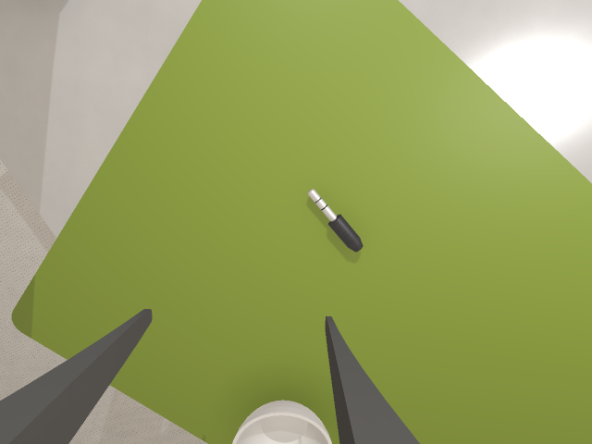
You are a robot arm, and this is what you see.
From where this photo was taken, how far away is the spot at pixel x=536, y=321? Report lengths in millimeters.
Looks like 260 mm.
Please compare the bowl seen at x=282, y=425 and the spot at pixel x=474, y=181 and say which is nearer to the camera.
The spot at pixel x=474, y=181 is nearer the lens.
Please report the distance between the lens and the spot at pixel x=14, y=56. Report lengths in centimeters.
The depth is 21.4 cm.
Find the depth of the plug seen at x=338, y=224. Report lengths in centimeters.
Somewhere near 22.7 cm.
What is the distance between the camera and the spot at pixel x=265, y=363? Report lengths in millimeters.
Roughly 272 mm.
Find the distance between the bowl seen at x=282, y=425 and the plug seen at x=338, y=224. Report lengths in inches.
Roughly 8.2 in in a straight line.
